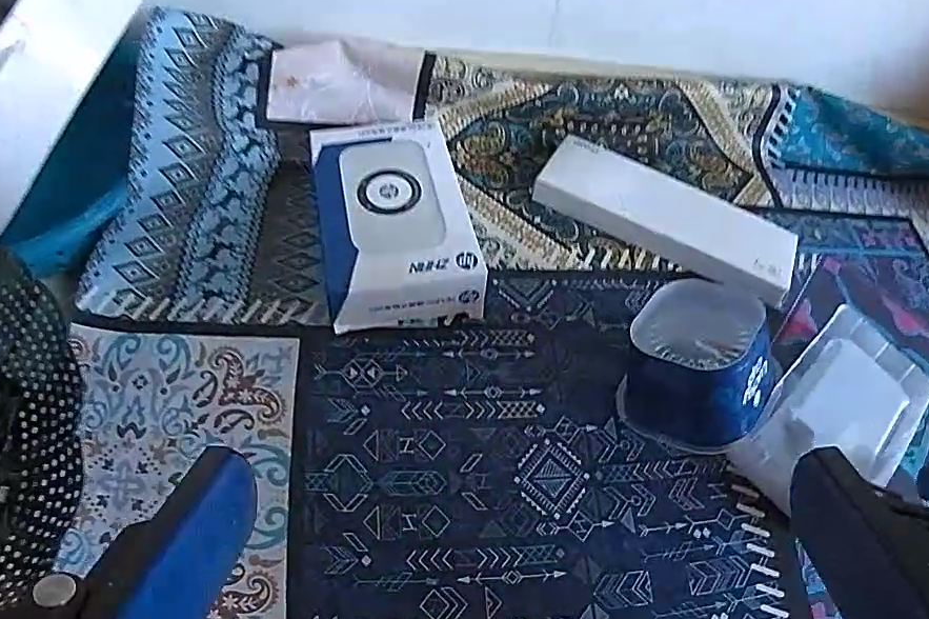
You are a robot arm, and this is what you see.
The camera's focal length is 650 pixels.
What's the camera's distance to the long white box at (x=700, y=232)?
It's 14.0 inches away.

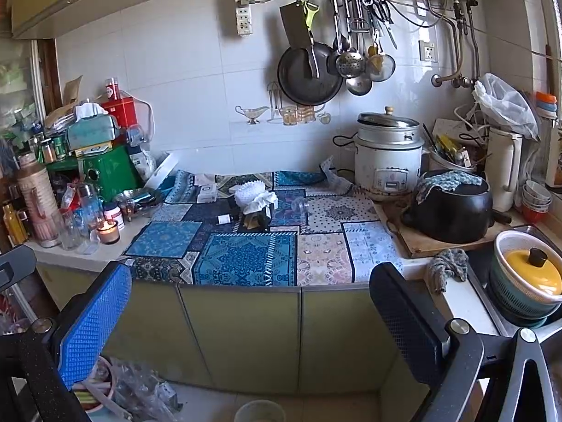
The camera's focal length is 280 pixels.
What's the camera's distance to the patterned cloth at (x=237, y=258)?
It's 27.8 inches away.

